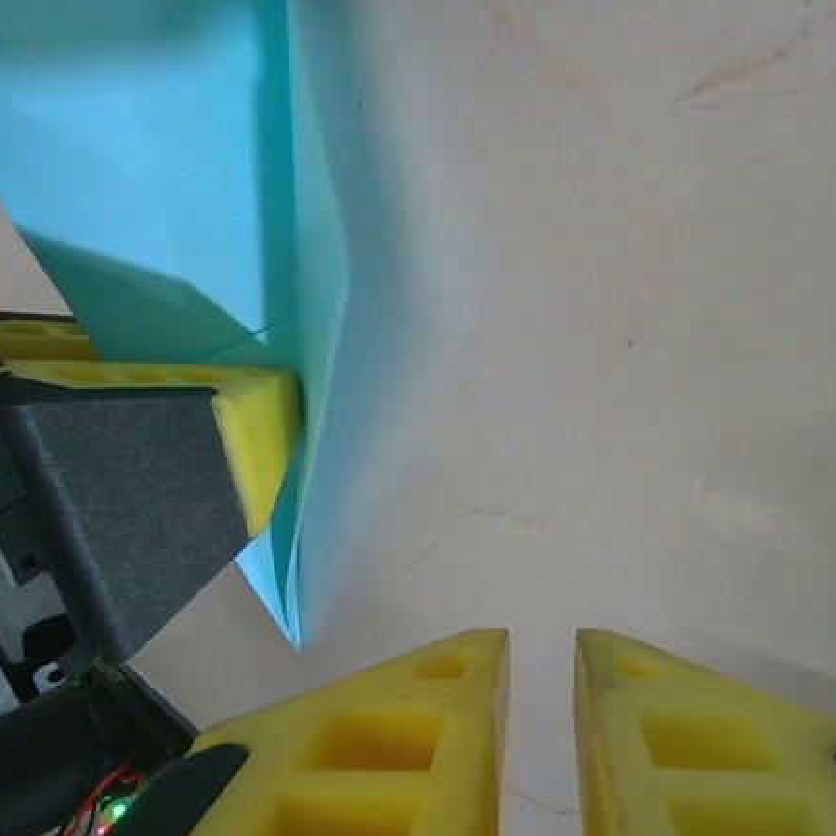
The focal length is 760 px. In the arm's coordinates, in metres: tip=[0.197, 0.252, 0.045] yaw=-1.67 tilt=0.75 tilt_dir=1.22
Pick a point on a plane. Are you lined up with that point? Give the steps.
Plane: pixel (168, 126)
Spot straight below the gripper: (694, 561)
Error right in the picture: about -0.108 m
Error up in the picture: about 0.067 m
Picture right, in the arm's axes = (cos(yaw), sin(yaw)) = (cos(-1.67), sin(-1.67)) = (-0.099, -0.995)
Picture up, in the arm's axes = (-sin(yaw), cos(yaw)) = (0.995, -0.099)
Move = error right * picture right + error up * picture up = -0.108 * (-0.099, -0.995) + 0.067 * (0.995, -0.099) = (0.077, 0.101) m
New position = tip + move = (0.197, 0.252) + (0.077, 0.101) = (0.274, 0.353) m
Length of the move = sqrt(0.077^2 + 0.101^2) = 0.127 m
Lined up (within 0.02 m)? 0.127 >= 0.02, so no
